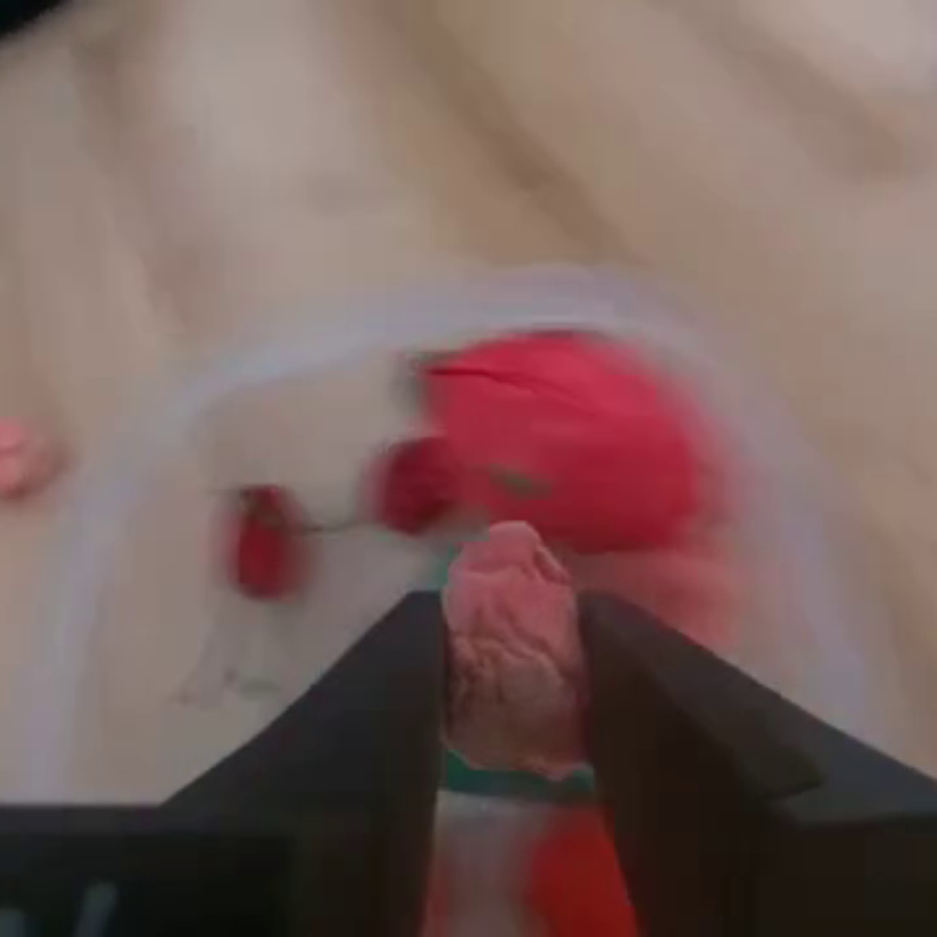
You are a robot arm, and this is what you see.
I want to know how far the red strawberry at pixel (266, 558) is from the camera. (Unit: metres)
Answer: Approximately 0.219 metres.
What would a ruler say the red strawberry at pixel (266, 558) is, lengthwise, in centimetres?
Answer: Best guess, 3.0 centimetres.
